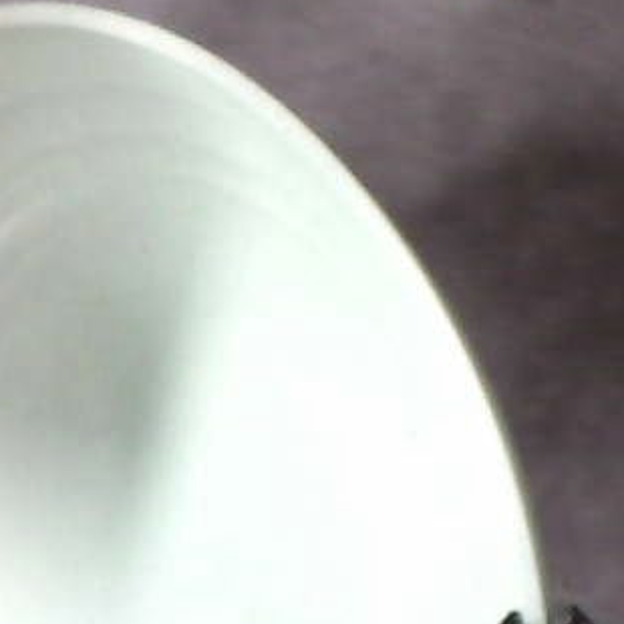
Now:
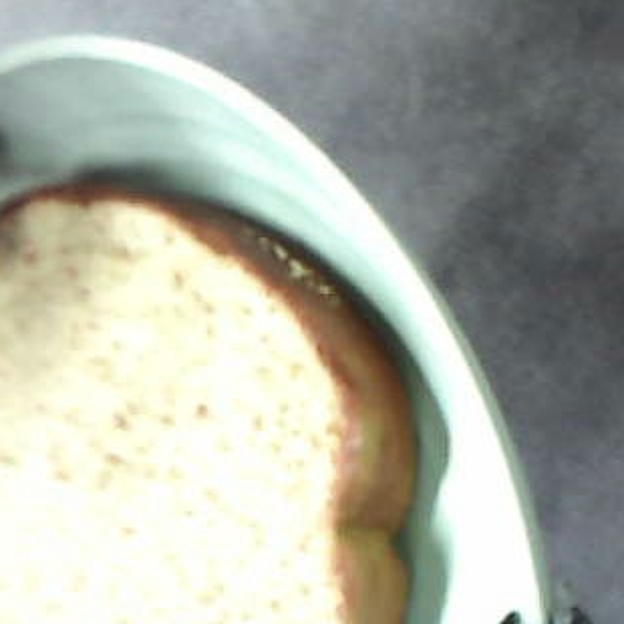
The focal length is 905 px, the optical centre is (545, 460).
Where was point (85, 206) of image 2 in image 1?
moved
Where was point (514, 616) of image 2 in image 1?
on the gripper
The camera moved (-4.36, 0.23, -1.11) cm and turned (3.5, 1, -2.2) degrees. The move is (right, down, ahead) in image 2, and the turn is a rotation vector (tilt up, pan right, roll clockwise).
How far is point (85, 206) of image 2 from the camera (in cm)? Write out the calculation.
In image 1: it moved, so can't triangulate
Depth ≈ 17.0 cm
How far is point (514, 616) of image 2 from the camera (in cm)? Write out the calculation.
In image 1: it moves with the camera, so can't triangulate
Depth ≈ 12.6 cm
